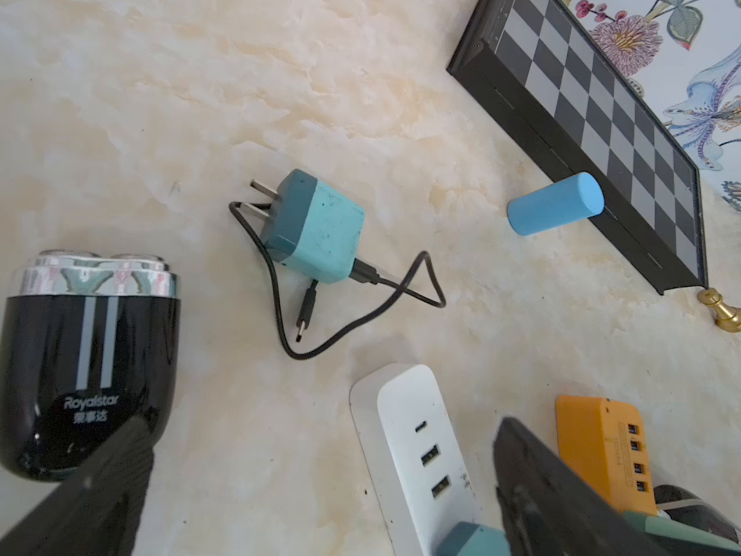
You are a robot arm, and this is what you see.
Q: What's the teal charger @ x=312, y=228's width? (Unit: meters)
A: 0.047
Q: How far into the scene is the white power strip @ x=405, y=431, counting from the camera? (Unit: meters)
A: 0.187
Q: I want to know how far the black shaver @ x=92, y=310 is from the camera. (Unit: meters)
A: 0.133
